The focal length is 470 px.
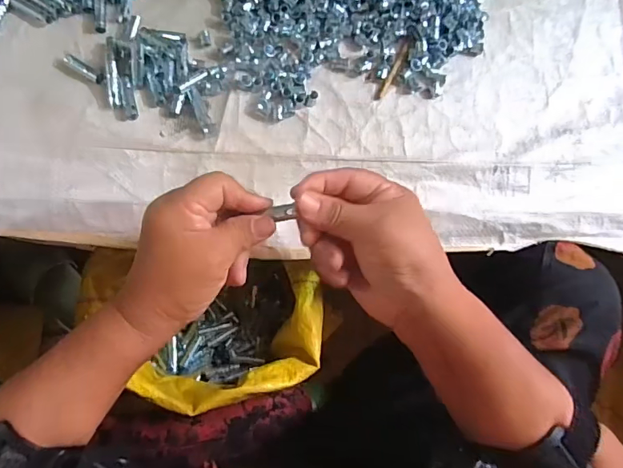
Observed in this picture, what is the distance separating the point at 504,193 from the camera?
442mm

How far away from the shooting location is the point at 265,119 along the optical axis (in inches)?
16.18

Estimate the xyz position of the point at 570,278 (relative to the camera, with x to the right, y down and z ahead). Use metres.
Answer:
(0.210, 0.035, 0.409)

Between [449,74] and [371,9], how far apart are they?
3.83 inches

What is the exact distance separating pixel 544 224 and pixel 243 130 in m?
0.284

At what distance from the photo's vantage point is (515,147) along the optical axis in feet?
1.469

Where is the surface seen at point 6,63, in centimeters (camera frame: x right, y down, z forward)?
(-26.6, -14.8, 37.4)

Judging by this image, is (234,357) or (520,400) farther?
(234,357)

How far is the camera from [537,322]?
1.324 ft

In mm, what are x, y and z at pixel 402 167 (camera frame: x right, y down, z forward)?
(80, -61, 426)

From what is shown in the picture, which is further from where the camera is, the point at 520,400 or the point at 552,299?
the point at 552,299

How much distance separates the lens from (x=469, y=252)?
438mm

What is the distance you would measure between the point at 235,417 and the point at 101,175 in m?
0.286

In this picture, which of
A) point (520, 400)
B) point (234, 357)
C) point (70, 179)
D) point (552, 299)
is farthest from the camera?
point (234, 357)

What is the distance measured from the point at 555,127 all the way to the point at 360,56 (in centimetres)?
19.5

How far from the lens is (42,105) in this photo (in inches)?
14.60

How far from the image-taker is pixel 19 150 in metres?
0.359

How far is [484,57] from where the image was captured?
46.0 centimetres

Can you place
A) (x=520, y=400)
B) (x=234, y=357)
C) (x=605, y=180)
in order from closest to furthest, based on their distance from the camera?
(x=520, y=400) < (x=605, y=180) < (x=234, y=357)

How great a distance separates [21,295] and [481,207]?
2.262 feet

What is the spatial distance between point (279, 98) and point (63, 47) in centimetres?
19.7

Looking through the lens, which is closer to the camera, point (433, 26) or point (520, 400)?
point (520, 400)

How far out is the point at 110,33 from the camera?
1.298 ft
